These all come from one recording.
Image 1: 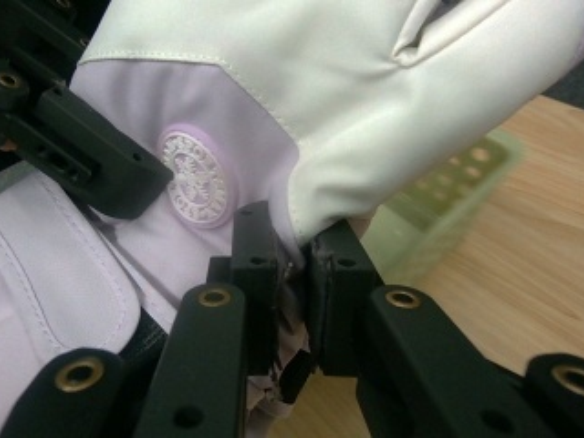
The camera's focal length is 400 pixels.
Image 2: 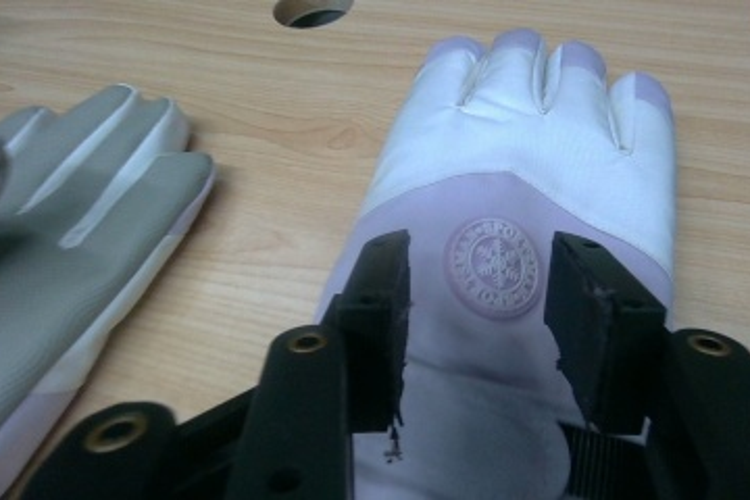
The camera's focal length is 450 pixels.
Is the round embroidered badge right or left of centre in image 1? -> left
